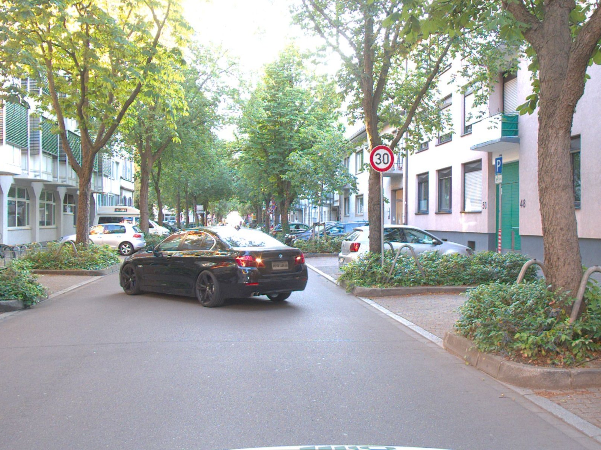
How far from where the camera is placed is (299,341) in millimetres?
7897

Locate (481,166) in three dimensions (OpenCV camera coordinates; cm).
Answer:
(686, -212, 2282)

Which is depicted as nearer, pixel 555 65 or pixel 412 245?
pixel 555 65

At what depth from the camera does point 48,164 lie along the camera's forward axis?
101ft

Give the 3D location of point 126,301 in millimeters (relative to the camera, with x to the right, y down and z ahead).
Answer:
(-3503, 1467, 12314)

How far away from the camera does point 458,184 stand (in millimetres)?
25267

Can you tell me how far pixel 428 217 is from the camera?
2937cm

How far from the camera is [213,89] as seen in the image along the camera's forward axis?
1203 inches

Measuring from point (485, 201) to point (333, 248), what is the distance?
25.0 feet

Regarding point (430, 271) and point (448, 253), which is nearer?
point (430, 271)

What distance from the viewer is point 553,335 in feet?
20.1

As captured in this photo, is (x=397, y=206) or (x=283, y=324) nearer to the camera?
(x=283, y=324)

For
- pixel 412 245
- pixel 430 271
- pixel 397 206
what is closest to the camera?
pixel 430 271

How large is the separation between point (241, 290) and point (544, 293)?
5.57 meters

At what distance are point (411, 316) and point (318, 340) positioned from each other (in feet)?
8.78

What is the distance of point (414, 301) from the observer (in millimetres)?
11977

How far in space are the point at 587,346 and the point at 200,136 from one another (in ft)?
102

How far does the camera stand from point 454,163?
25.8 metres

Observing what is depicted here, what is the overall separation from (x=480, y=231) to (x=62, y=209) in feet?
85.6

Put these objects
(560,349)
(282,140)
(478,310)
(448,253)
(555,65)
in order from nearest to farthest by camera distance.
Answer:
(560,349) → (555,65) → (478,310) → (448,253) → (282,140)

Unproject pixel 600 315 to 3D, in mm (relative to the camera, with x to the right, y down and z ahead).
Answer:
(3404, 978, 6812)

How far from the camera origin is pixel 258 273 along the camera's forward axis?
10700 mm

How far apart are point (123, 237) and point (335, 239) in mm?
10297
